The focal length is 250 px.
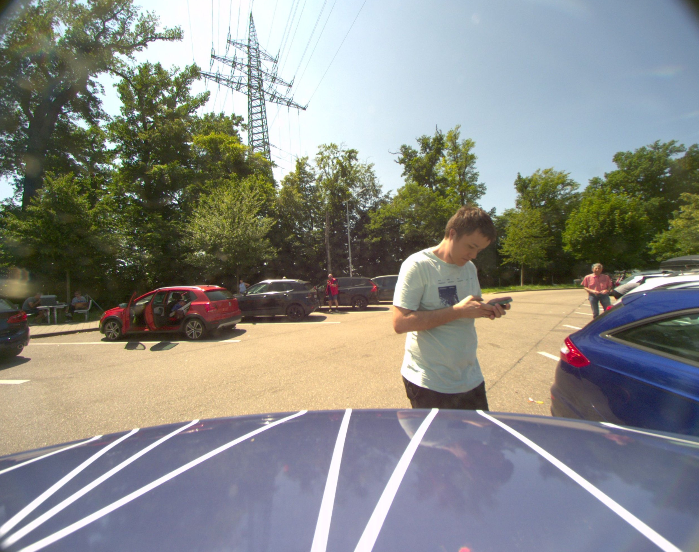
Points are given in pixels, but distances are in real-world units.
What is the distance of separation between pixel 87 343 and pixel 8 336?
2.60 m

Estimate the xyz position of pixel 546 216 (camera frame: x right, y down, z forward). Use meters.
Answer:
(28.06, -8.48, 36.52)

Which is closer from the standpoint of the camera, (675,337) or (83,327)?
(675,337)

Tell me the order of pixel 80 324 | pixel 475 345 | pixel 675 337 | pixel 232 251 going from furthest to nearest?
pixel 232 251, pixel 80 324, pixel 675 337, pixel 475 345

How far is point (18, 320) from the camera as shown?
216 inches

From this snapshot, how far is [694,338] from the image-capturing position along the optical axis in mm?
1267

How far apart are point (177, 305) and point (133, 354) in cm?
163

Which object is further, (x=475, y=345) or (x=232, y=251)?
(x=232, y=251)

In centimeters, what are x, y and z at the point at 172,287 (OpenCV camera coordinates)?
(-1396, 93, 2008)

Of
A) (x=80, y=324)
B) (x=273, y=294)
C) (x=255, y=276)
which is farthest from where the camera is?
(x=255, y=276)

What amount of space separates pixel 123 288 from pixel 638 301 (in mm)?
25204

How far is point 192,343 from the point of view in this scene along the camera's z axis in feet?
22.1

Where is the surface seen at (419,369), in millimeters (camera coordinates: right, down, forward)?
(330, 441, 1192)

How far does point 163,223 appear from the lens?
20.2 m

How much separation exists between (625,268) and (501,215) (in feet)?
64.7

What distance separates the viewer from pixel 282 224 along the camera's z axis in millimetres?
25601

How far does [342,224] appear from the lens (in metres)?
29.1

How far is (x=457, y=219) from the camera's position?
29.7 metres

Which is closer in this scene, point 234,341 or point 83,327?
point 234,341

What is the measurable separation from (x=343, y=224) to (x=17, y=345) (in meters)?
25.6

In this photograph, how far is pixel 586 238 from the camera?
24837mm

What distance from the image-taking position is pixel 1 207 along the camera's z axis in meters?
18.3

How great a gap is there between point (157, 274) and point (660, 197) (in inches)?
2929
